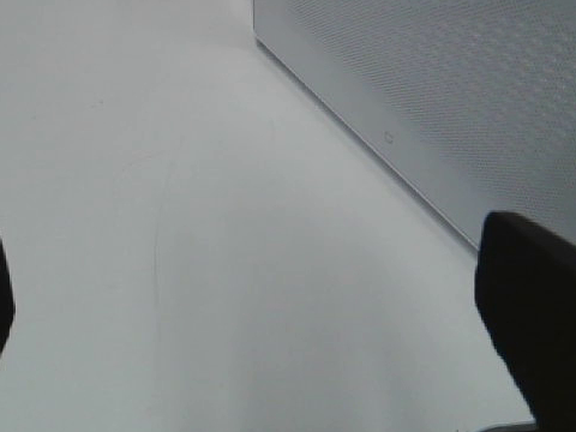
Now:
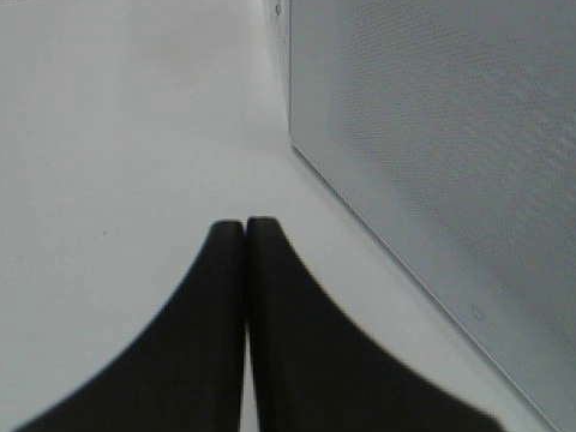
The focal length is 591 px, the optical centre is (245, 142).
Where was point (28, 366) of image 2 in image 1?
[40, 190]
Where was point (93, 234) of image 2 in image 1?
[90, 104]
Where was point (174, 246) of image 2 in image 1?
[157, 112]
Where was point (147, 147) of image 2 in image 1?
[134, 43]
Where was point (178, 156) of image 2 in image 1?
[160, 50]
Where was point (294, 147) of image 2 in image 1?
[257, 39]
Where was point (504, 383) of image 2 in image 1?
[408, 196]
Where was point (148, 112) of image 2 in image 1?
[135, 18]
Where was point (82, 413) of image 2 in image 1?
on the gripper
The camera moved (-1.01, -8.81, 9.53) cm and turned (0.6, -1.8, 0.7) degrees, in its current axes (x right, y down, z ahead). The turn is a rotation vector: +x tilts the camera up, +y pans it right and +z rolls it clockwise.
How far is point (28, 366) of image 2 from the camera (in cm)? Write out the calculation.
Same point in image 1: (40, 190)
Lens distortion: small
With the camera's turn undone = (40, 190) rotated by (-0.6, 1.8, -0.7) degrees = (61, 198)
Parallax in y = 198 - 366 = -168 px
Pixels from centre = 198 - 142 = 56 px
Depth = (focal length * move down - pixels from centre * move ahead) / parallax = (591 * (-8.81) - 56 * 9.53) / (-168) = (-5206.71 - 533.68) / (-168) = -5740.39 / (-168) = 34.2 cm
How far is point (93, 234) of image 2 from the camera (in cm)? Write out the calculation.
Same point in image 1: (90, 104)
Lens distortion: small
With the camera's turn undone = (90, 104) rotated by (-0.6, 1.8, -0.7) degrees = (109, 112)
Parallax in y = 112 - 234 = -122 px
Pixels from centre = 112 - 142 = -30 px
Depth = (focal length * move down - pixels from centre * move ahead) / parallax = (591 * (-8.81) - (-30) * 9.53) / (-122) = (-5206.71 - (-285.9)) / (-122) = -4920.81 / (-122) = 40.3 cm
